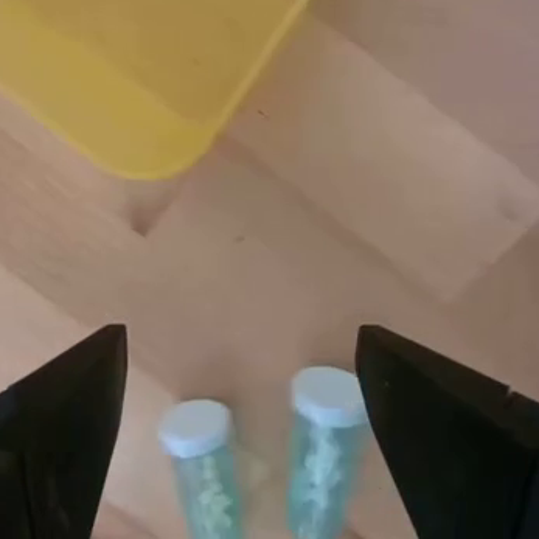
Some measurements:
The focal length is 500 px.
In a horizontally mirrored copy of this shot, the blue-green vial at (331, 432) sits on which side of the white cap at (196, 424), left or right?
left
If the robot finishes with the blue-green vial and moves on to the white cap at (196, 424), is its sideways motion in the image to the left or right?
left
